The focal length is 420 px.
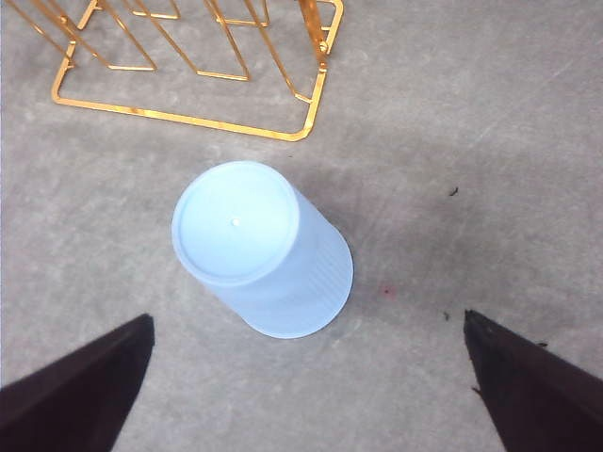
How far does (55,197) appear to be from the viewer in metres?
0.331

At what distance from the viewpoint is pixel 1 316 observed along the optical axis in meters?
0.307

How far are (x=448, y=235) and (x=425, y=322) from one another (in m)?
0.057

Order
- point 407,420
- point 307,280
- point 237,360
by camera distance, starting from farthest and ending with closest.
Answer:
point 237,360 > point 407,420 > point 307,280

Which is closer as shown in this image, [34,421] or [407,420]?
[34,421]

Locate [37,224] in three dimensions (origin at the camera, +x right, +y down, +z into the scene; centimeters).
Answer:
(-20.8, 0.0, 32.7)

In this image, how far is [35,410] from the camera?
0.074 metres

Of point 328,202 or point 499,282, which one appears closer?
point 499,282

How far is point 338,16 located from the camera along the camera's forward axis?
1.103ft

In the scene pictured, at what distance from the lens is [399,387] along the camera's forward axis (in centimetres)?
24.9

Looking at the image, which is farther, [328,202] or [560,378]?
[328,202]

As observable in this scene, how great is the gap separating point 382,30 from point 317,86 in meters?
0.068

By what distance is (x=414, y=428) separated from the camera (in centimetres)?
24.1

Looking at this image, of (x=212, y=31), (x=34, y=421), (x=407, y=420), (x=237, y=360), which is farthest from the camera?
(x=212, y=31)

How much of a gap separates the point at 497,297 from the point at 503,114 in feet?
0.407

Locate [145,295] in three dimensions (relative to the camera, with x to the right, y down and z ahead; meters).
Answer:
(-0.113, 0.048, 0.294)

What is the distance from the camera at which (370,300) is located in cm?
26.6

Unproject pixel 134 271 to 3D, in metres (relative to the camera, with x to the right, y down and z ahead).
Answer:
(-0.123, 0.033, 0.301)

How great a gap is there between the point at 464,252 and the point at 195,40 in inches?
10.71

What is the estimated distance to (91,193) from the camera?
1.072ft

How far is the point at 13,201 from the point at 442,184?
0.325 metres

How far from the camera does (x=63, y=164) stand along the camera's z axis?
34.0 centimetres

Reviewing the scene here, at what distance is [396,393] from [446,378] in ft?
0.098
